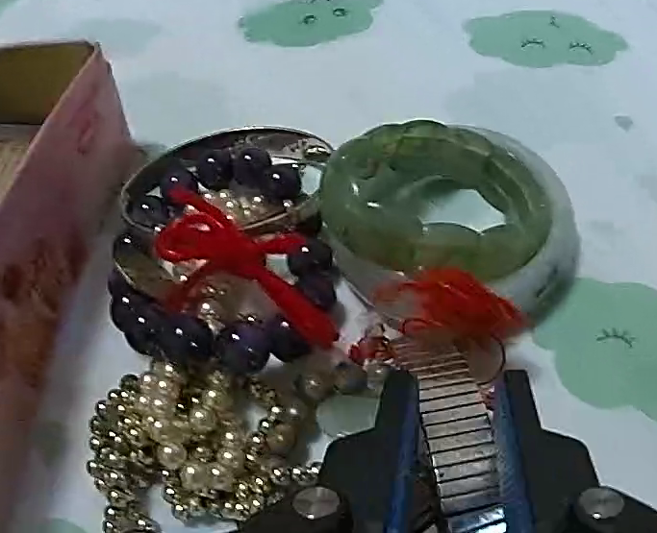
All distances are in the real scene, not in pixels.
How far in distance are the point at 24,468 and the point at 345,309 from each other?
0.104m

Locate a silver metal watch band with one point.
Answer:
[460, 440]

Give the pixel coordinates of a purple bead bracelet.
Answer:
[214,305]

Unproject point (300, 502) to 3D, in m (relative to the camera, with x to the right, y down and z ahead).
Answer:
(-0.005, 0.034, 0.080)

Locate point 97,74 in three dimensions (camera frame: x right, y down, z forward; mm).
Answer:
(-79, -61, 180)

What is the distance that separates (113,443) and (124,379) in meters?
0.017

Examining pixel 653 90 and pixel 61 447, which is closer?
pixel 61 447

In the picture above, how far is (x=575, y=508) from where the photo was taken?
7.2 cm

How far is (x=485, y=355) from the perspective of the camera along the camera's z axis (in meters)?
0.128

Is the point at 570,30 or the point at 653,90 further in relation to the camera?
the point at 570,30

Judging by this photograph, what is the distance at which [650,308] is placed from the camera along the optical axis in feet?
0.486

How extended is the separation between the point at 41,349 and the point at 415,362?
0.357 feet

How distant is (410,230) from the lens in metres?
0.137

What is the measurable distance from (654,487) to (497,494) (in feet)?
0.153

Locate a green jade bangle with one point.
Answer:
(445, 209)

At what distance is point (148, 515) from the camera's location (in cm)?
13.5

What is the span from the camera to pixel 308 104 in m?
0.216

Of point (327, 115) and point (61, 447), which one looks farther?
point (327, 115)

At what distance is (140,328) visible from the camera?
14.6 cm

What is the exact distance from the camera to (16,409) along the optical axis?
0.475 feet
